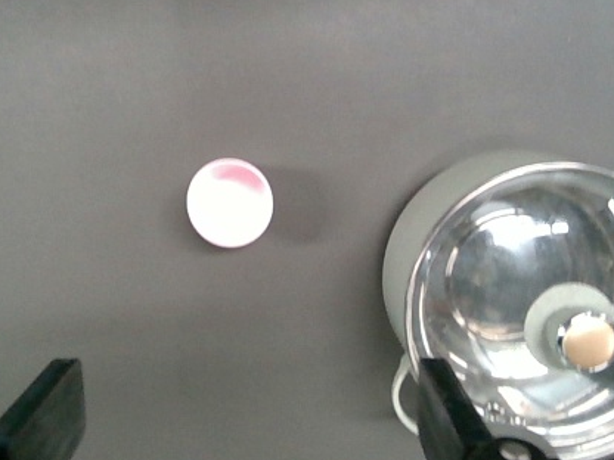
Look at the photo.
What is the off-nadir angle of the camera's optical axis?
Roughly 10 degrees.

